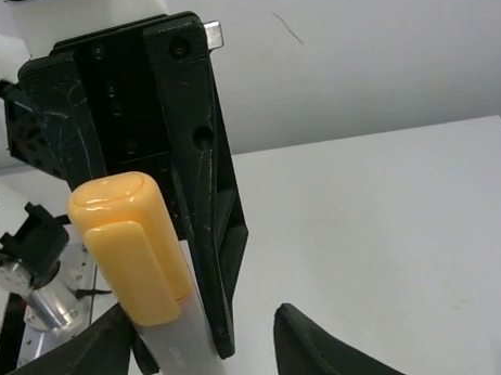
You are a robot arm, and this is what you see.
Input: Quick sanity check: is the marker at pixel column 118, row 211 closer than 2 inches to the end effector tips?
Output: no
